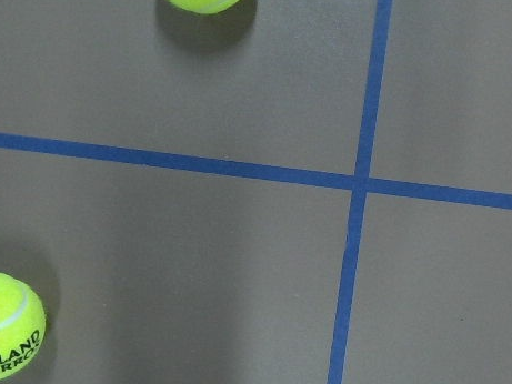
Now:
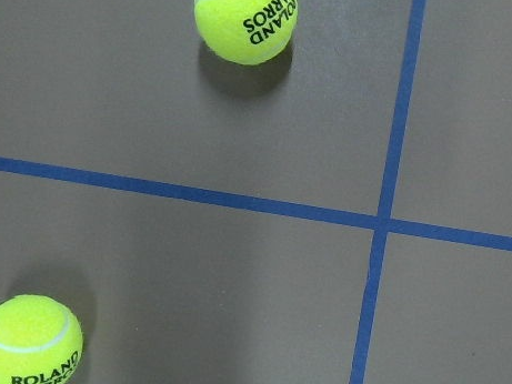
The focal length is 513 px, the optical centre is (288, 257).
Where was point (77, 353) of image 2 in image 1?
[38, 332]
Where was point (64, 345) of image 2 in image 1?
[22, 324]
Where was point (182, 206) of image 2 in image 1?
[145, 173]
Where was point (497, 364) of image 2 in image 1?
[487, 329]
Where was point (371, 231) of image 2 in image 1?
[349, 192]
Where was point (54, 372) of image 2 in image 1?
[13, 352]
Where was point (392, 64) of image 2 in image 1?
[366, 9]
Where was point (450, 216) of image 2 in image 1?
[433, 173]
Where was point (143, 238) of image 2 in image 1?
[106, 208]
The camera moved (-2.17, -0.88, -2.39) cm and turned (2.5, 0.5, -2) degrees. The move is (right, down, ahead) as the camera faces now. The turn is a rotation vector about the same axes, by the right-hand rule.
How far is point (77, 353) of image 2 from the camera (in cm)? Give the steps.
Same point in image 1: (38, 332)
Lens distortion: small
Corrected for the turn = (38, 332) rotated by (-2.5, -0.5, 2) degrees = (28, 346)
Parallax in x = 28 − 77 = -49 px
Pixels from centre = 28 − 288 = -260 px
Depth = (focal length × move right − pixels from centre × move ahead) / parallax = (513 × (-2.17) − (-260) × (-2.39)) / (-49) = (-1113.21 − 621.4) / (-49) = -1734.61 / (-49) = 35.4 cm
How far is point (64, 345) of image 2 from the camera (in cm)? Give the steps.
Same point in image 1: (22, 324)
Lens distortion: small
Corrected for the turn = (22, 324) rotated by (-2.5, -0.5, 2) degrees = (12, 338)
Parallax in x = 12 − 64 = -52 px
Pixels from centre = 12 − 288 = -276 px
Depth = (focal length × move right − pixels from centre × move ahead) / parallax = (513 × (-2.17) − (-276) × (-2.39)) / (-52) = (-1113.21 − 659.64) / (-52) = -1772.85 / (-52) = 34.1 cm
